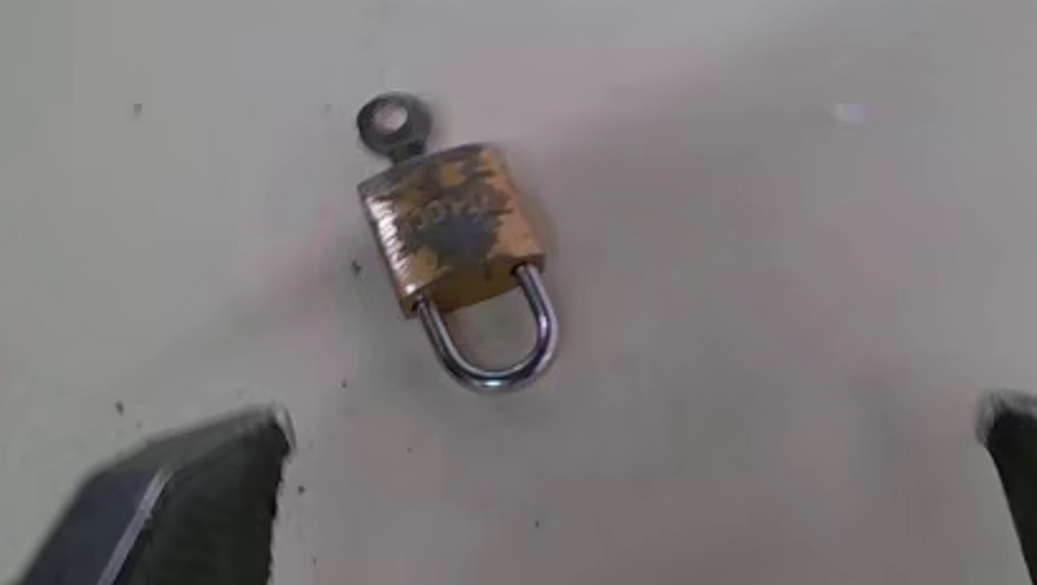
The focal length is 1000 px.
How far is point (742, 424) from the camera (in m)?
0.140
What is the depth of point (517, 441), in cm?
14.1
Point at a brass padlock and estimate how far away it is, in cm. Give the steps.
Location: (454, 234)
Endpoints: (387, 265), (522, 213)
Apparent size = sqrt((522 - 387)^2 + (265 - 213)^2) = 145 px
True size: about 2.1 cm
Distance from the camera = focal length * true size / apparent size = 1000 * 2.1 / 145 = 14.5 cm
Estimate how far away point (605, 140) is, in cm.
16.4
